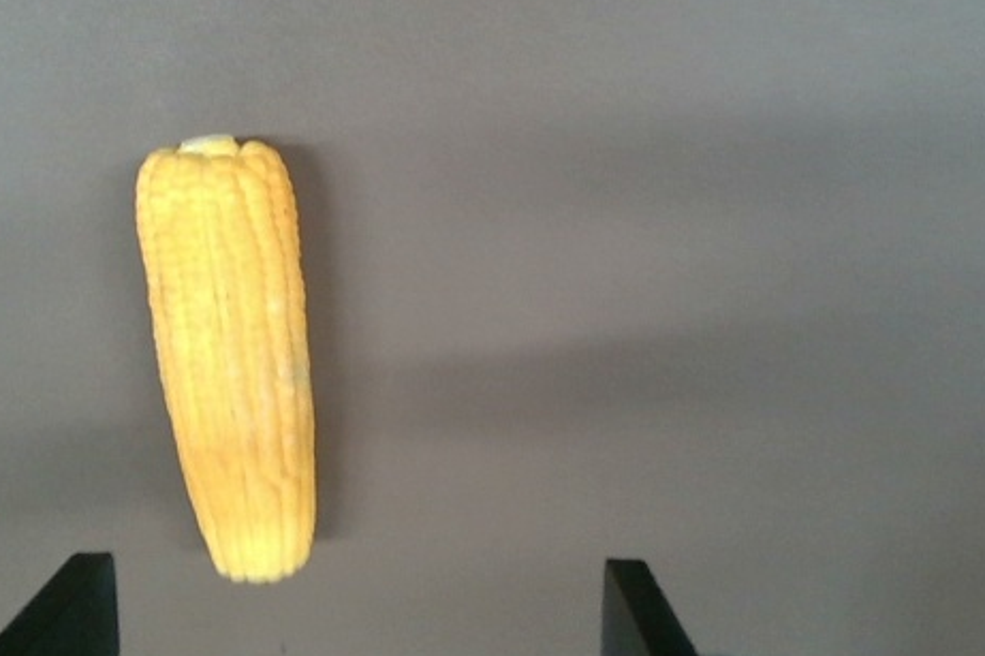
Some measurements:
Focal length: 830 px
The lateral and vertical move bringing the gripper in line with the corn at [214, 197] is 5.0 centimeters left and 7.3 centimeters up.
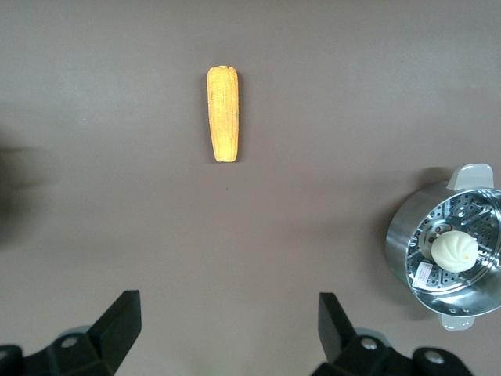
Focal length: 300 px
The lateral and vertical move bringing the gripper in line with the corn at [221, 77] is 3.4 centimeters left and 19.6 centimeters up.
